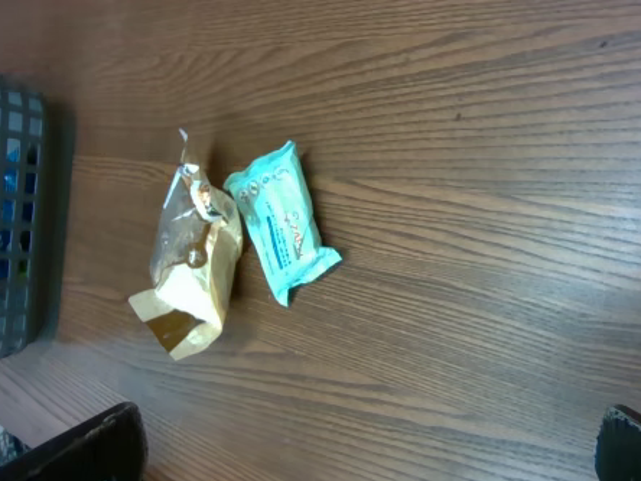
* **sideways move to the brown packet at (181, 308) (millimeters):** 168 left
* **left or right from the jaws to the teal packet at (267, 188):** left
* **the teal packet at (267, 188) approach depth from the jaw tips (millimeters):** 325
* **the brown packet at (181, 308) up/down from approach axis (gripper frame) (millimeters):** 141 down
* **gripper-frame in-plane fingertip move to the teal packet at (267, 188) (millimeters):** 90 left / 43 down
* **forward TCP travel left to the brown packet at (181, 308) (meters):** 0.285
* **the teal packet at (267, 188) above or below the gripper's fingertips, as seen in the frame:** above
